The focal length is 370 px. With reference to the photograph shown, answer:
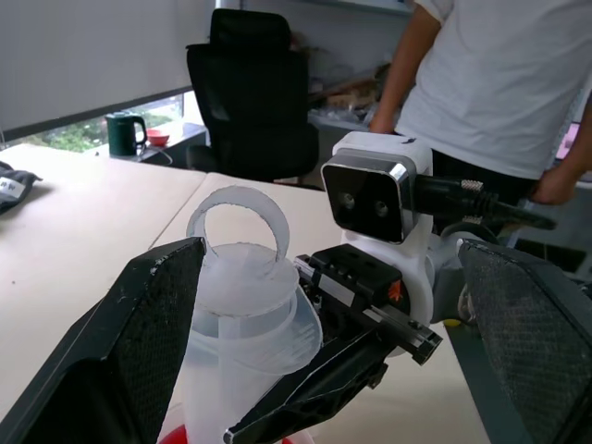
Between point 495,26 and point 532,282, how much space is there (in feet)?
3.150

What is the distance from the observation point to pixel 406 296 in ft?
0.600

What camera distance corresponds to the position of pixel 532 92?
84.7cm

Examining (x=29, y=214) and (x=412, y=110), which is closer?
(x=29, y=214)

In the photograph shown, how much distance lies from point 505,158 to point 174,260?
100.8cm

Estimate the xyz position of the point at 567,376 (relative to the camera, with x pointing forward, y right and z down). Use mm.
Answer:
(61, 46, 26)

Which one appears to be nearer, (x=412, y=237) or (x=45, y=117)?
(x=412, y=237)

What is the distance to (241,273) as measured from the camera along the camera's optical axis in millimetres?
127

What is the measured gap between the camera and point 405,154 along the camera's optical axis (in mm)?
158

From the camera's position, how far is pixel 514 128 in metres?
0.880

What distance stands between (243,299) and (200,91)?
52.78 inches

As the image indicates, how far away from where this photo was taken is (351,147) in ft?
0.570

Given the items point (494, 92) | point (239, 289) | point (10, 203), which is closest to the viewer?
point (239, 289)

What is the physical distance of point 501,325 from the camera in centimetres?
8.0

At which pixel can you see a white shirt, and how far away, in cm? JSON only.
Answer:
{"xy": [503, 84], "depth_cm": 85.0}

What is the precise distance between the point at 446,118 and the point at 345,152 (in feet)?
2.814

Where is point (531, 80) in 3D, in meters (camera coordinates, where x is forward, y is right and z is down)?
(0.835, 0.542, -0.336)

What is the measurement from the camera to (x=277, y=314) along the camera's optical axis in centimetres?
11.8
